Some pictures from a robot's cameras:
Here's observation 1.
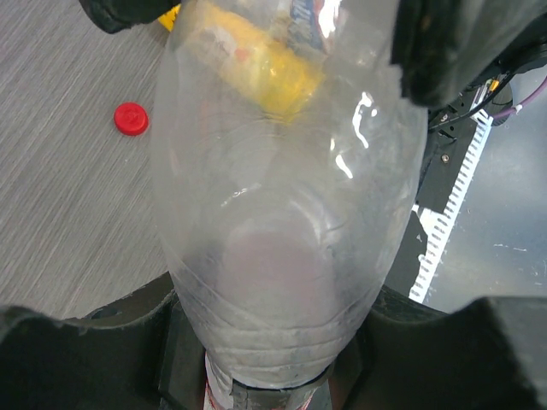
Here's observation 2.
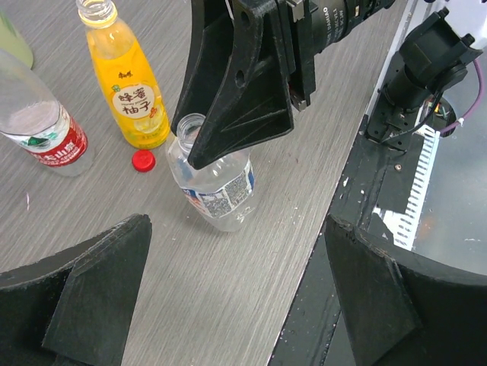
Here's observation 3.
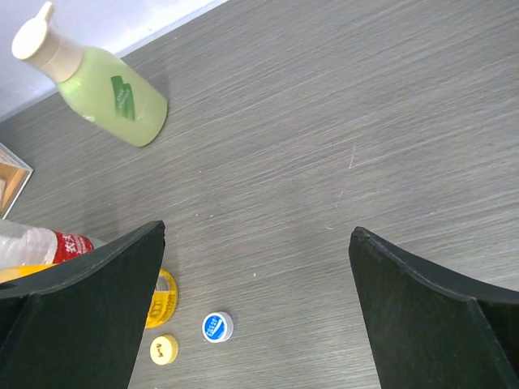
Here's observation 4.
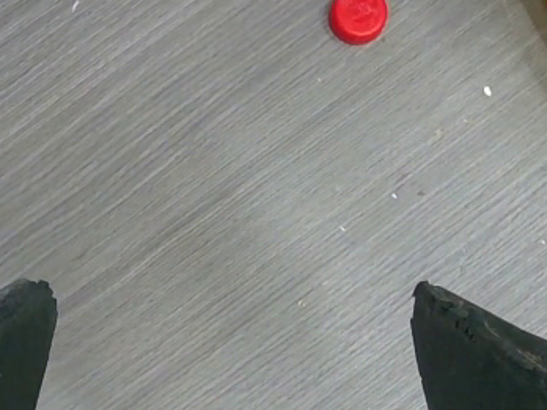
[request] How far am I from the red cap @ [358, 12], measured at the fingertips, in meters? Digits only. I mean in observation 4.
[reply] 0.241
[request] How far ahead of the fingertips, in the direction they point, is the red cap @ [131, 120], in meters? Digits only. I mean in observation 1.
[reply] 0.195
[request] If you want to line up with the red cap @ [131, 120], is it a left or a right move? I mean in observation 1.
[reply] left
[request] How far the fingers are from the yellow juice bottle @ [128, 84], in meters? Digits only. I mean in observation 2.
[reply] 0.234
